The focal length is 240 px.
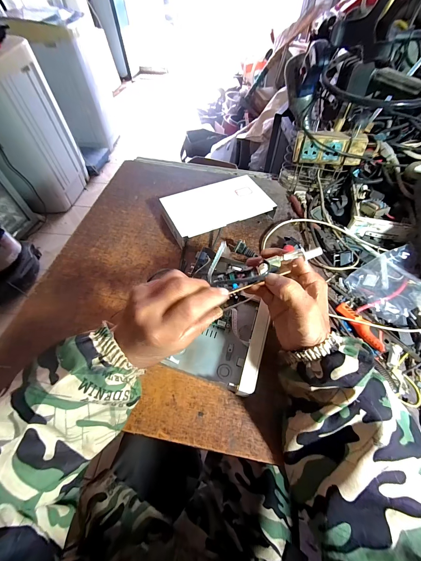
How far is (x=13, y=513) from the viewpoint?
23.2cm

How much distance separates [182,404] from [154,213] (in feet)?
1.302

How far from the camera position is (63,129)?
164.5cm

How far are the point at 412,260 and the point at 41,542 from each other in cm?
65.6

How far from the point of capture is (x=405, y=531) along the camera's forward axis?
0.736 ft

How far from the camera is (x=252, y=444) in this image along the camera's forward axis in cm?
31.0

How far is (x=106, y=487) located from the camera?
489 mm

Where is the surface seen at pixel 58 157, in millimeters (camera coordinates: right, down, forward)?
(-1015, -828, 1625)

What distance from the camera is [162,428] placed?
0.317 metres

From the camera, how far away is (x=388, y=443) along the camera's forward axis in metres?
0.227

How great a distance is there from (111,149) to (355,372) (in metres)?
2.624

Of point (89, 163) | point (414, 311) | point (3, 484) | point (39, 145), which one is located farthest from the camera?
point (89, 163)

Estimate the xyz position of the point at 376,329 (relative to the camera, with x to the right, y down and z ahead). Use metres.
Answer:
(0.261, 0.077, 0.375)

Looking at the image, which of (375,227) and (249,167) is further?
(249,167)

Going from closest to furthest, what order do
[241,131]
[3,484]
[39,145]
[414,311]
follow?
[3,484]
[414,311]
[39,145]
[241,131]

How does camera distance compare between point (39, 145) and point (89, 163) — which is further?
point (89, 163)

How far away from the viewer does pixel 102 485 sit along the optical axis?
19.53 inches

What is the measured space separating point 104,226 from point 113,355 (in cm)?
34.0

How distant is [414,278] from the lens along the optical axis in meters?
0.430

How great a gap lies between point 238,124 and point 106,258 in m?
2.009

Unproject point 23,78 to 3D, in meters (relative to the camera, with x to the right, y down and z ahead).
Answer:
(-1.006, -1.091, 1.311)

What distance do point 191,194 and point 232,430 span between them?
1.474 feet

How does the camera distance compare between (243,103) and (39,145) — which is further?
(243,103)
